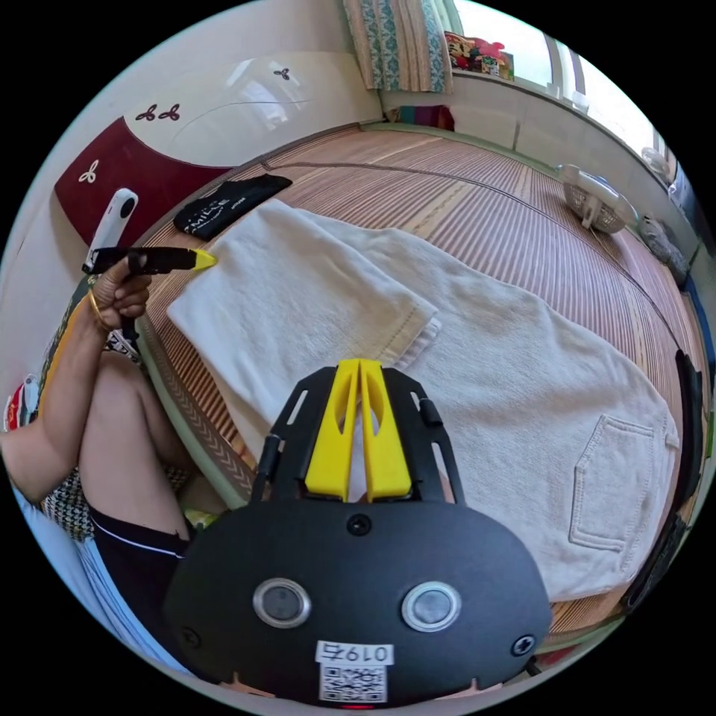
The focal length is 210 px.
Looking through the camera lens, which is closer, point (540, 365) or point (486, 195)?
point (540, 365)

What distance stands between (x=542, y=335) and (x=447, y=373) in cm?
15.9

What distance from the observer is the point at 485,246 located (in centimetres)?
33.0

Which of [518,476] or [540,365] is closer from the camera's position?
[518,476]

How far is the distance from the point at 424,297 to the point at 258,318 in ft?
0.778

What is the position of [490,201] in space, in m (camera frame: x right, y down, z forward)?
(0.357, -0.443, 0.405)

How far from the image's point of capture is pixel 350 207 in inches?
17.14

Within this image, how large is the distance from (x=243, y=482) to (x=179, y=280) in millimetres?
587

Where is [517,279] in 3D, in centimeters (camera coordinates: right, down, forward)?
(27.9, -14.8, 29.4)

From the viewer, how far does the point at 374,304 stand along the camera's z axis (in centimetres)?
25.3

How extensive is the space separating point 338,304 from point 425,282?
0.129 metres

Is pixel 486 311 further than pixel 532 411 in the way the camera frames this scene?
Yes

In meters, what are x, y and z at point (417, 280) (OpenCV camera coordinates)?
(0.082, -0.118, 0.283)

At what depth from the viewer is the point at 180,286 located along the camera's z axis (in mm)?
431

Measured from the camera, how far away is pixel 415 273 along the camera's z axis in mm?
288

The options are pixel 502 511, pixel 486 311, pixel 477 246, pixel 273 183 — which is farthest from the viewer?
pixel 273 183

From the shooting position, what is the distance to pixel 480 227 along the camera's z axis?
0.356m

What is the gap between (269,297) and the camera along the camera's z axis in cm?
29.0

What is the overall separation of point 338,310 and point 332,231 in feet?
0.623

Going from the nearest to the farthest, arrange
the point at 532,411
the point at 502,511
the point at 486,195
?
the point at 502,511 < the point at 532,411 < the point at 486,195

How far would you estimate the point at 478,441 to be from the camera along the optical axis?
196mm

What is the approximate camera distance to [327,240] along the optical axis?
287 mm

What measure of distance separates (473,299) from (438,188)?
1.476 feet
